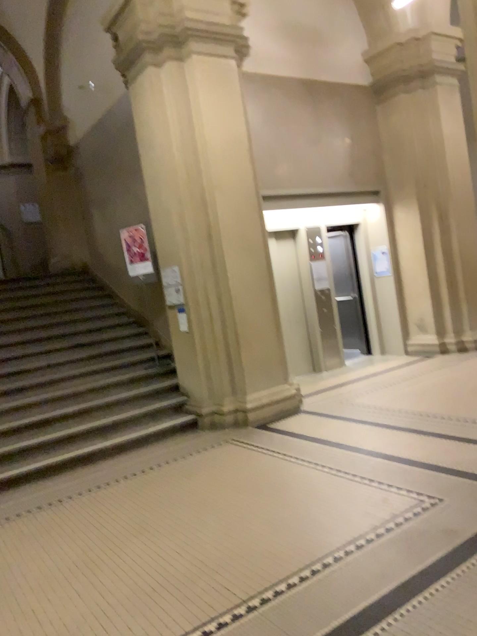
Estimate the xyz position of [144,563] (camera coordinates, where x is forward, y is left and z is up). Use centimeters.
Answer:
(300, 53, -144)

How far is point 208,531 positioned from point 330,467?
1.22 m

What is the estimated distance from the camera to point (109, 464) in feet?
16.1

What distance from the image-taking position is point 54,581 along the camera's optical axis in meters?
2.96

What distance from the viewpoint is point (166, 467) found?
4.63 meters

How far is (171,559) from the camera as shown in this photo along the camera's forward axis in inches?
118

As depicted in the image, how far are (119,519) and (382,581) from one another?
1.93m

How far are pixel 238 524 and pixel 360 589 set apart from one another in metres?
1.02

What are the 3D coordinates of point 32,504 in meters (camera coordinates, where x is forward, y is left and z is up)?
(4.23, 1.64, -1.55)

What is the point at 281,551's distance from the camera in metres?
2.89

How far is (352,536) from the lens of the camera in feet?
9.62

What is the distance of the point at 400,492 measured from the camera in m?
3.43

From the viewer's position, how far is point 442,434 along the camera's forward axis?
14.5 feet

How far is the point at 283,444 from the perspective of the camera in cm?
480

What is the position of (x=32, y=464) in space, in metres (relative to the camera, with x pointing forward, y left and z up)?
(4.77, 1.85, -1.39)
